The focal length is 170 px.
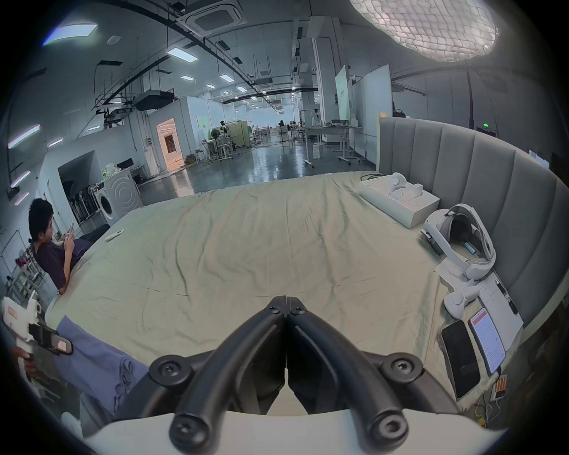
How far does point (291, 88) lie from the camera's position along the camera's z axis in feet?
17.699

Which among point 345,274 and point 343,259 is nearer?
point 345,274

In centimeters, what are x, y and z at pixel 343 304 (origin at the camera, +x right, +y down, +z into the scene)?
(11.8, 15.1, 29.9)

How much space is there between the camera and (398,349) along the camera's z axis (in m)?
0.196

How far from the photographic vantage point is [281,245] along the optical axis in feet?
1.548

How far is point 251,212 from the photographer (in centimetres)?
66.3

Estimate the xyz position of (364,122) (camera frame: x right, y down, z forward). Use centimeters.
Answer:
(166.0, -218.3, 282.1)

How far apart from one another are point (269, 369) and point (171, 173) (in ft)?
22.679

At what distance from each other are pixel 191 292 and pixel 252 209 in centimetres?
41.5

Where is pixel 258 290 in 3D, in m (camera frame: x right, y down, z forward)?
(-0.057, 0.138, 0.354)

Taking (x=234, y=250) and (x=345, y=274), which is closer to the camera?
(x=345, y=274)

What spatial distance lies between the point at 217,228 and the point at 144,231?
0.466 meters

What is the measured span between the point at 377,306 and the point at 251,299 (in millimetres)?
261

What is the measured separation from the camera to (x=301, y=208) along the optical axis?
643mm

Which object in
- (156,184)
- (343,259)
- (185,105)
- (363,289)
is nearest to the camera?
(363,289)

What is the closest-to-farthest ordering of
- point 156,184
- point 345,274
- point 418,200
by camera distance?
point 345,274 → point 418,200 → point 156,184

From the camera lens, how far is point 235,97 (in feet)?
18.250

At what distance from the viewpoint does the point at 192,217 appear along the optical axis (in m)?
0.702

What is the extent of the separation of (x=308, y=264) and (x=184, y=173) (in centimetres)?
579.9

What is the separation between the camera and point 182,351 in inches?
9.02

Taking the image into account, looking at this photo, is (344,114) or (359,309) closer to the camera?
(359,309)

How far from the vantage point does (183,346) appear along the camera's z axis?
238 mm

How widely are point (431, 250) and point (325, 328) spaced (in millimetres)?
498
